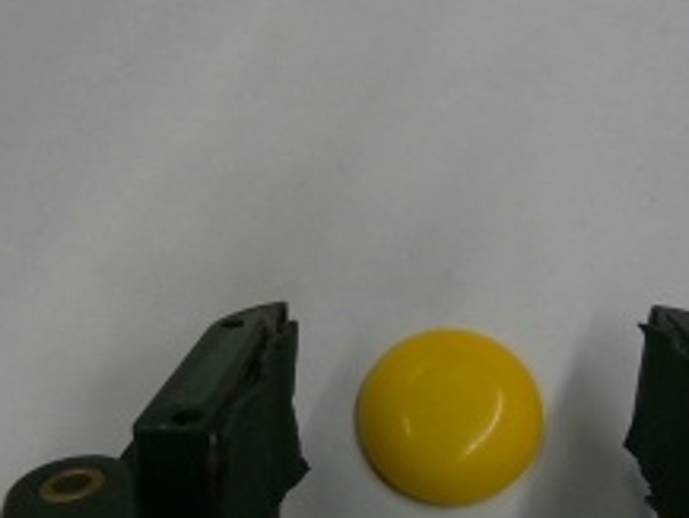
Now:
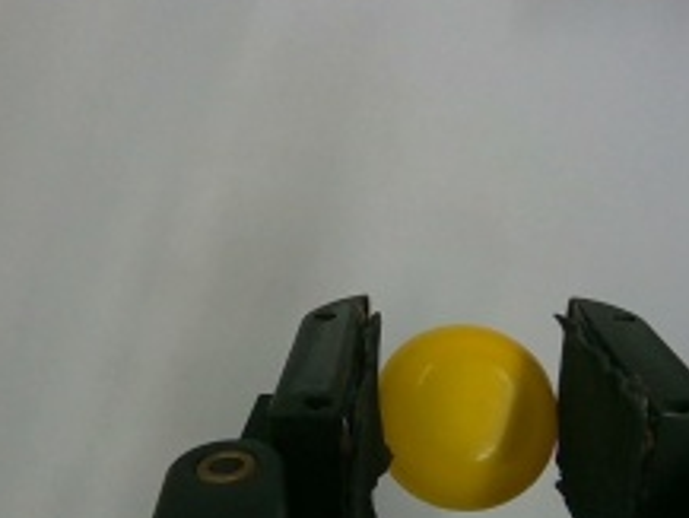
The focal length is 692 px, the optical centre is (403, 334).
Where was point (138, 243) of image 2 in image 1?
[92, 103]
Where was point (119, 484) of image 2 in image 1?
out of view
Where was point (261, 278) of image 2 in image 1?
[270, 181]
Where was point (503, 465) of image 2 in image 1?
moved
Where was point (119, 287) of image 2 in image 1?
[43, 160]
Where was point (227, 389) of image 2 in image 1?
[171, 343]
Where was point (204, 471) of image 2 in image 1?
on the gripper
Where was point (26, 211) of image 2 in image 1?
out of view
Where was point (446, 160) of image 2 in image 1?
[592, 60]
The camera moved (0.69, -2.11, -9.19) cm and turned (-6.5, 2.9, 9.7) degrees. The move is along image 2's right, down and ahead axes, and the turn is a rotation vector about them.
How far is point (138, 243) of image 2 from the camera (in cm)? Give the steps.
Same point in image 1: (92, 103)
Lens distortion: small
With the camera's turn undone = (92, 103) rotated by (6.5, -2.9, -9.7) degrees = (-10, 69)
Shift in y = 69 - 243 = -174 px
Pixels from centre = 69 - 334 = -265 px
Depth = (focal length · move down - pixels from centre · move ahead) / shift = (692 · (-2.11) - (-265) · (-9.19)) / (-174) = (-1460.12 - 2435.35) / (-174) = -3895.47 / (-174) = 22.4 cm
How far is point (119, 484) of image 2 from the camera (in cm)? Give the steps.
Same point in image 1: out of view, so can't triangulate
Depth by eye ≈ 20.1 cm
